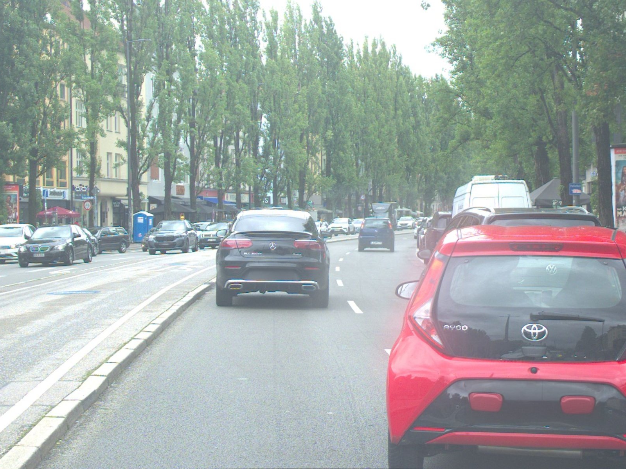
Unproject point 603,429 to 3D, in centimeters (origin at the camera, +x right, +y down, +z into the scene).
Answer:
(148, 99, 683)

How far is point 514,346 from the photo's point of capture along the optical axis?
6.88 metres

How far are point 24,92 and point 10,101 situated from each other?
1.05 metres

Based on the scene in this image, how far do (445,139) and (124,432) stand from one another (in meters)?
68.5

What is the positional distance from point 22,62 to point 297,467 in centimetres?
6811

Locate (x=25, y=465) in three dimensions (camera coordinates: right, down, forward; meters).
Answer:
(-1.64, 1.31, 7.66)

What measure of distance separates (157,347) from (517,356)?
332 inches

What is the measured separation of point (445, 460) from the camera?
7156mm

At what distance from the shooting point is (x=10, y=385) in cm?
1111

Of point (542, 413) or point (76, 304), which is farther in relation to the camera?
point (76, 304)

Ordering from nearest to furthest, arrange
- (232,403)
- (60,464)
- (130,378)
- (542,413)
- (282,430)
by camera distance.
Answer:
(542,413) → (60,464) → (282,430) → (232,403) → (130,378)

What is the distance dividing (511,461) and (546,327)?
0.80 m

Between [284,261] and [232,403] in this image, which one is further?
[284,261]

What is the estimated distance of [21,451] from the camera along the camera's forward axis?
807cm

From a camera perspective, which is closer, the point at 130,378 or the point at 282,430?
the point at 282,430

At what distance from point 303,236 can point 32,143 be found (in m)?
54.9

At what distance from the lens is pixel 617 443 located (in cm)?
685

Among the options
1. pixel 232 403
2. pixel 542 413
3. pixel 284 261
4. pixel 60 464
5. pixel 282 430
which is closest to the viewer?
pixel 542 413

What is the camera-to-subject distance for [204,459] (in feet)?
27.5

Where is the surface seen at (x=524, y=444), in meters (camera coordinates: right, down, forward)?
(1.09, 1.08, 6.92)

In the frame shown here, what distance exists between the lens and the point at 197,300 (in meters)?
22.2

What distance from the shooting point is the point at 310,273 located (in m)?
21.1

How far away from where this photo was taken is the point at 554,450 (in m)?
6.90
